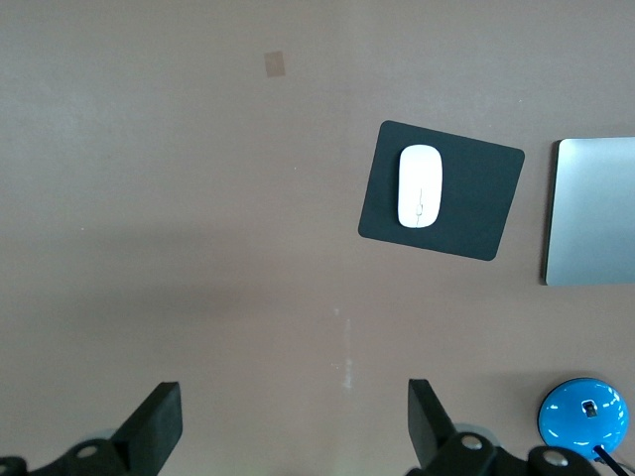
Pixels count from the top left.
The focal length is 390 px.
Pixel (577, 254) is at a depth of 56.3 centimetres.
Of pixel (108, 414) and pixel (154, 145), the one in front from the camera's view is pixel (154, 145).
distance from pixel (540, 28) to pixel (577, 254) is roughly 31.9 centimetres
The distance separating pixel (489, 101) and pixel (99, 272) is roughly 59.3 centimetres.
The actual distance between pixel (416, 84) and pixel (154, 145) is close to 35.8 centimetres.
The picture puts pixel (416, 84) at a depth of 50.8 centimetres.
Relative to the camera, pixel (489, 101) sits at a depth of 51.6 centimetres.
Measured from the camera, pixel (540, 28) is 49.8 centimetres away.
